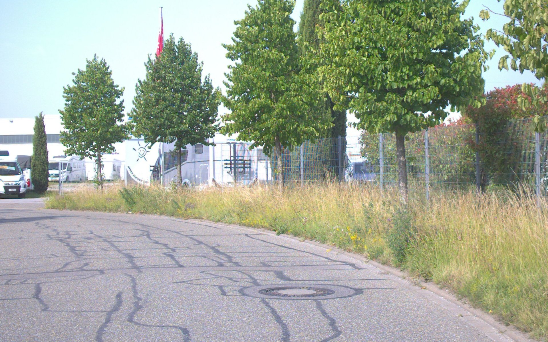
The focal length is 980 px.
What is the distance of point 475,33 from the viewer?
16.4 meters

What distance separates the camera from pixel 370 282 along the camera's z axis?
11.9 m

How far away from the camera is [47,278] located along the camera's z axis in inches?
509

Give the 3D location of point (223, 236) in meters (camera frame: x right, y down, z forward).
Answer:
(-0.99, 1.38, 19.84)

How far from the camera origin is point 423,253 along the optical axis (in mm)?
12203

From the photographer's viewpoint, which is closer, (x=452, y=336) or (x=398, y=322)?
(x=452, y=336)

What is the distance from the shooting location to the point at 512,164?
18968 mm

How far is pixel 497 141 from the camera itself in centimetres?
1946

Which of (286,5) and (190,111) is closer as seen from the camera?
(286,5)

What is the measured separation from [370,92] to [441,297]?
16.5ft

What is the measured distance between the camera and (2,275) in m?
13.4

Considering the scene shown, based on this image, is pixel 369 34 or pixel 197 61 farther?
pixel 197 61

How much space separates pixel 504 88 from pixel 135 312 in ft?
38.1

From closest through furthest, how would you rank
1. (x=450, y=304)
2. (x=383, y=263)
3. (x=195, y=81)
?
(x=450, y=304)
(x=383, y=263)
(x=195, y=81)

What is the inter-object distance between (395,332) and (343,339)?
59cm

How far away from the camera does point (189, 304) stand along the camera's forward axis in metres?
10.1

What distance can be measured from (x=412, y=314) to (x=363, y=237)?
19.3 ft

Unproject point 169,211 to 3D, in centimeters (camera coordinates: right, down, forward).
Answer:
(-308, 132, 2944)

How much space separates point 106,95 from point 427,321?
29428 millimetres

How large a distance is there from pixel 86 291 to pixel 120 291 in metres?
0.40

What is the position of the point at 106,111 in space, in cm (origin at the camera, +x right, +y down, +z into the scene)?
(-621, -211, 3664)

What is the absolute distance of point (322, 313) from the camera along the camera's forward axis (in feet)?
31.3

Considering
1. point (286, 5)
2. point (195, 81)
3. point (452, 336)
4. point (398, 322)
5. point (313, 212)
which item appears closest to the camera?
point (452, 336)
